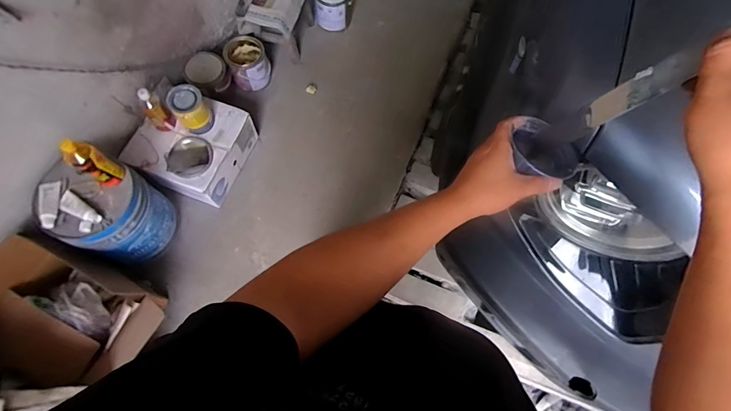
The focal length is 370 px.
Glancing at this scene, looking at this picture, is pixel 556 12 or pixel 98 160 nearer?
pixel 556 12

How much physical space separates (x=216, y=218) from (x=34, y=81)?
641 mm

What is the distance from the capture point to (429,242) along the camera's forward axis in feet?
1.32

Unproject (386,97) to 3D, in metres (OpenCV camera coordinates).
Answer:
(0.087, -0.452, 1.559)

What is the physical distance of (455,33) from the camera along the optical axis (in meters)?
1.64

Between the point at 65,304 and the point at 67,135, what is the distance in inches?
18.37

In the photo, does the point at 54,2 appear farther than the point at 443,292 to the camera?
No

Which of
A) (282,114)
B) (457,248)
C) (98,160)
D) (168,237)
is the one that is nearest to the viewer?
(457,248)

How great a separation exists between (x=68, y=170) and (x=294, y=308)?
3.526 ft

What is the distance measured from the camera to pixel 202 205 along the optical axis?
1339 mm

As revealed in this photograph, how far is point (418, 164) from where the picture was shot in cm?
157.4

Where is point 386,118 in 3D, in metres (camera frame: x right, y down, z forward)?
(0.088, -0.360, 1.533)

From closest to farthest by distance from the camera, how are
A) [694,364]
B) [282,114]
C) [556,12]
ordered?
1. [694,364]
2. [556,12]
3. [282,114]

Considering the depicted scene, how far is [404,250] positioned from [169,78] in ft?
4.32

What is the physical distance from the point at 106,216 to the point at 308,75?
37.37 inches

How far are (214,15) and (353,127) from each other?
2.322ft

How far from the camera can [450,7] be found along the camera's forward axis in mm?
1631

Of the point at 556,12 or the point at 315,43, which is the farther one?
the point at 315,43

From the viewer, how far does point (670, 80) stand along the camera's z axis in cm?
30.4

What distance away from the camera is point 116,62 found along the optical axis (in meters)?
1.13

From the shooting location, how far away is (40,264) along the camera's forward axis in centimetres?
106.9

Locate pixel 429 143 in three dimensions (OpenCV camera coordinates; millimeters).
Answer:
(274, -270, 1606)

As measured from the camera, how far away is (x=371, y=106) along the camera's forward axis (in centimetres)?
155.5
